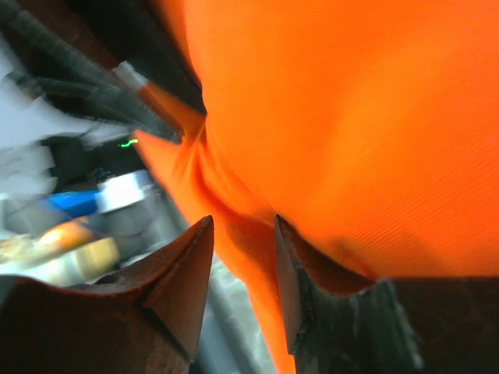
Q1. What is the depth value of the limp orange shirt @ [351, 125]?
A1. 91 millimetres

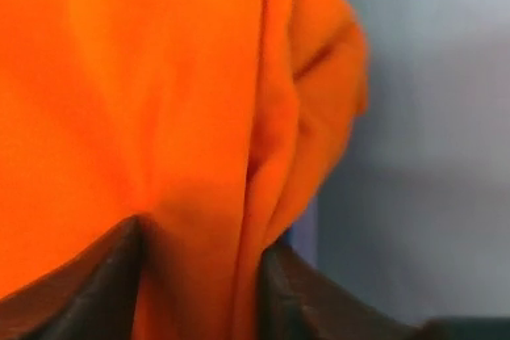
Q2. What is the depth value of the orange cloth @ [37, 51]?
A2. 163 millimetres

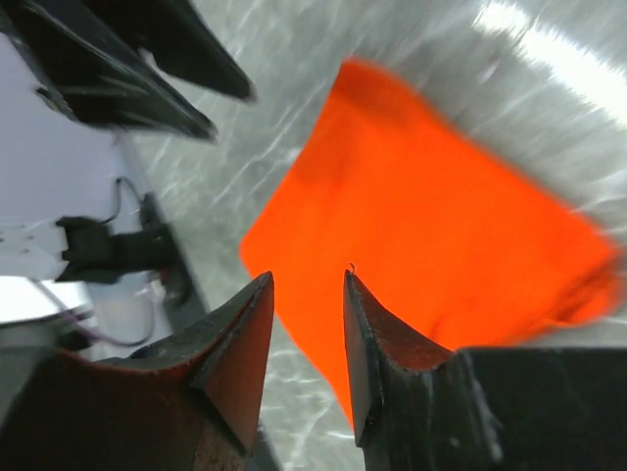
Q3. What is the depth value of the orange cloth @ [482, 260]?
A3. 222 millimetres

